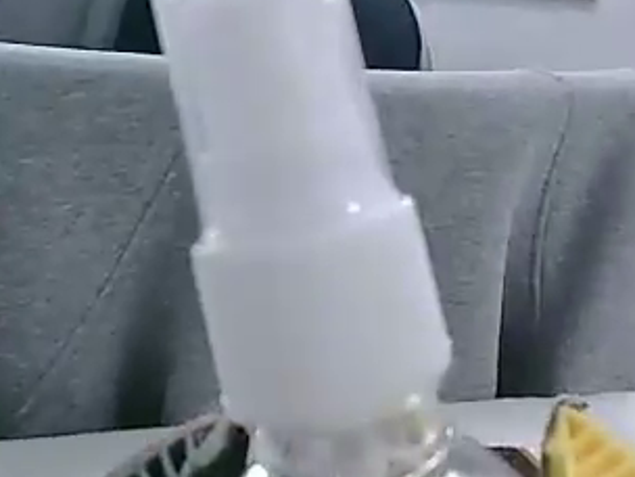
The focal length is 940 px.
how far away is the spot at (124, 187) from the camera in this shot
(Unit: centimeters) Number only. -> 46.8
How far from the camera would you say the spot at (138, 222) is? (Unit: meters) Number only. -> 0.476
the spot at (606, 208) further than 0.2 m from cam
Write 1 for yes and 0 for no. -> 1
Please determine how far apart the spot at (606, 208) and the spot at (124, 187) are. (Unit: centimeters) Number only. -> 27.3
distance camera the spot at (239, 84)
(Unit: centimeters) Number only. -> 11.6
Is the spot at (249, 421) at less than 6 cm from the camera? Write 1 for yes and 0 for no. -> 0
